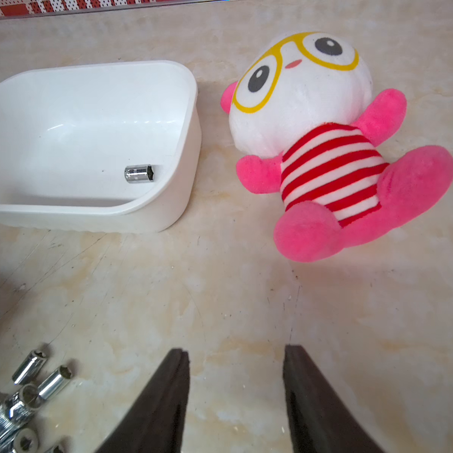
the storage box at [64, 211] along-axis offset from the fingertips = 11.4 cm
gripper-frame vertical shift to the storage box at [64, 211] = 0.8 cm up
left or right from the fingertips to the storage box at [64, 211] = Left
